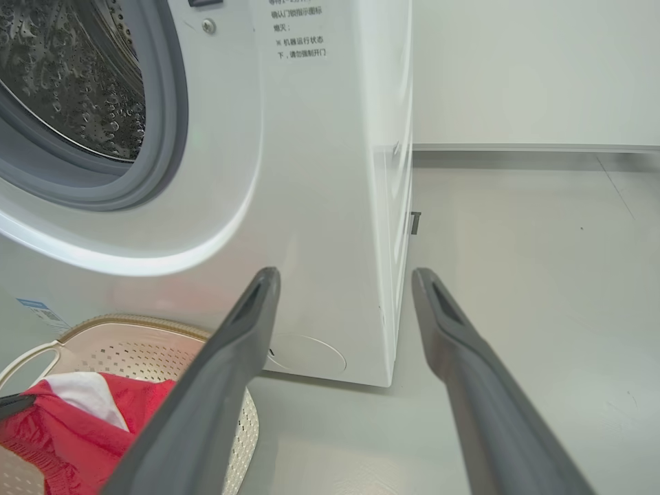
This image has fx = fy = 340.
The grey baseboard at (511, 146) or point (184, 275), farther from camera? Use a full sentence.
Of the pair the grey baseboard at (511, 146) and point (184, 275), the one farther out is the grey baseboard at (511, 146).
Measure how far the grey baseboard at (511, 146) and point (94, 271) are from each other. Use a full sentence.
The actual distance between the grey baseboard at (511, 146) and point (94, 271) is close to 86.8 centimeters.
Point (94, 271) — depth? Use a full sentence.
The range from the camera to point (94, 271) is 40.2 centimeters.
depth from camera for point (127, 48)
Use a full sentence.
Along the camera's viewing axis, point (127, 48) is 65.3 centimeters out.
